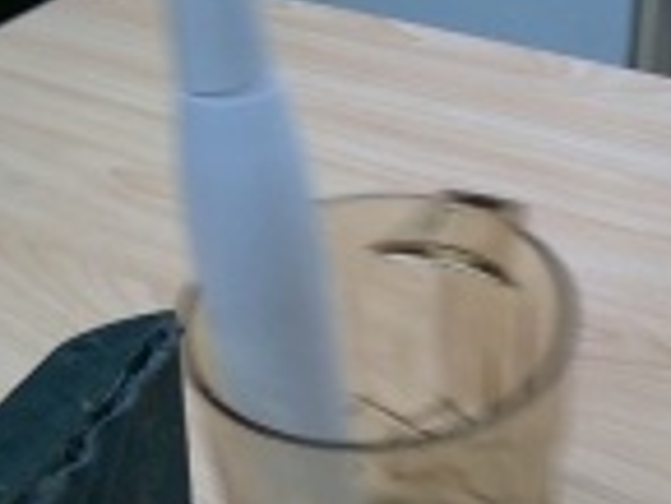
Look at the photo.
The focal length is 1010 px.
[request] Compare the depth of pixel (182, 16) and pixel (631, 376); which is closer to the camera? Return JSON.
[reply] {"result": "pixel (182, 16)"}
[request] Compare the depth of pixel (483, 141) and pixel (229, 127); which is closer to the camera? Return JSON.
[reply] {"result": "pixel (229, 127)"}
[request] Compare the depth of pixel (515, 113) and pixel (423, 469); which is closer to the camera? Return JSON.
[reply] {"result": "pixel (423, 469)"}
